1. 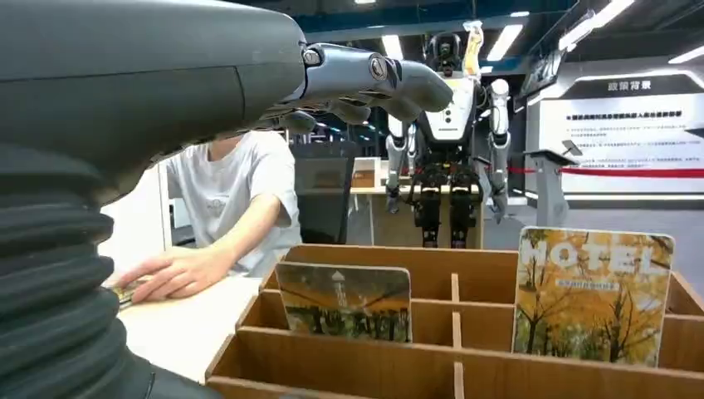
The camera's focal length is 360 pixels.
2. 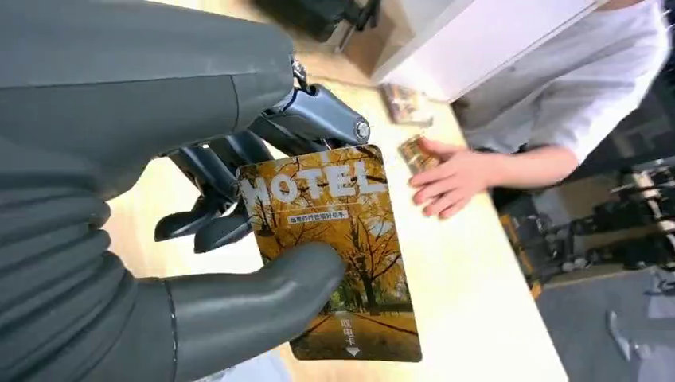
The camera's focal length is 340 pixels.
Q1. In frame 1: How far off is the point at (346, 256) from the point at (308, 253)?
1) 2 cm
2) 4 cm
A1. 1)

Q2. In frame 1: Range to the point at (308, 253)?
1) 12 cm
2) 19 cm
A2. 2)

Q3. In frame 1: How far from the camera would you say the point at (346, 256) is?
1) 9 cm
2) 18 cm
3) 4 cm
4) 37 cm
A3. 2)

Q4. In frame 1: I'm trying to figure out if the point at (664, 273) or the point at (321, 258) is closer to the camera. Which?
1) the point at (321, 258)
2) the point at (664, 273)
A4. 2)

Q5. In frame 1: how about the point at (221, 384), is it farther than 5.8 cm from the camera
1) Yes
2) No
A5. 1)

